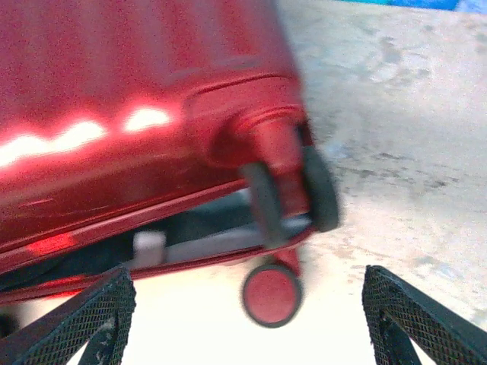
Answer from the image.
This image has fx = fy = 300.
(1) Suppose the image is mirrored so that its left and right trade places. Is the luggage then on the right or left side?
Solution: right
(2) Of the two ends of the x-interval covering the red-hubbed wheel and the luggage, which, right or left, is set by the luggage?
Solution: left
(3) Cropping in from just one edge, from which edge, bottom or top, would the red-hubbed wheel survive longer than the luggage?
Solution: top
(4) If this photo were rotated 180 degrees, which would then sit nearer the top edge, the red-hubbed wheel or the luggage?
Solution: the red-hubbed wheel
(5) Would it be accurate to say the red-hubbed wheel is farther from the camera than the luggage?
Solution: yes
